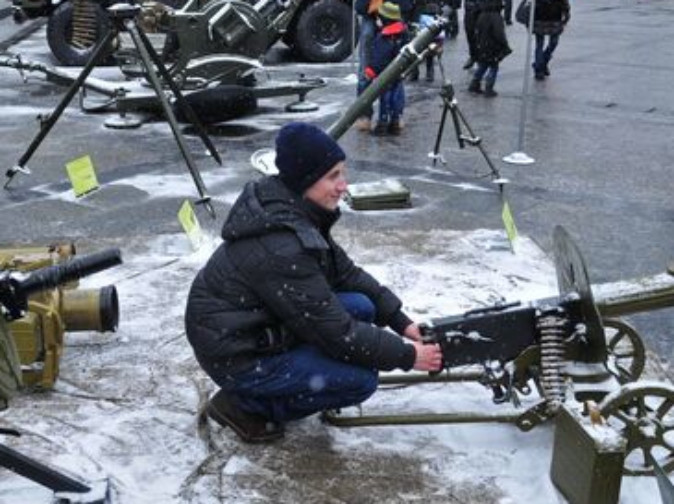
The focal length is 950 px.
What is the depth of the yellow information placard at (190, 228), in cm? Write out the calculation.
Endpoints: (183, 201), (200, 248)
Actual size ~ 28.2 cm
Size in pixels = sqrt((200 - 183)**2 + (248 - 201)**2) = 50 px
Distance = focal length * actual size / size in pixels = 950 * 28.2 / 50 = 535.8 cm
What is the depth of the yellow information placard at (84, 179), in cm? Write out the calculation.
Endpoints: (75, 158), (86, 195)
Actual size ~ 25.6 cm
Size in pixels = sqrt((86 - 75)**2 + (195 - 158)**2) = 39 px
Distance = focal length * actual size / size in pixels = 950 * 25.6 / 39 = 623.6 cm
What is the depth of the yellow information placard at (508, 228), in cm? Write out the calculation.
Endpoints: (503, 201), (515, 247)
Actual size ~ 26.8 cm
Size in pixels = sqrt((515 - 503)**2 + (247 - 201)**2) = 48 px
Distance = focal length * actual size / size in pixels = 950 * 26.8 / 48 = 530.4 cm
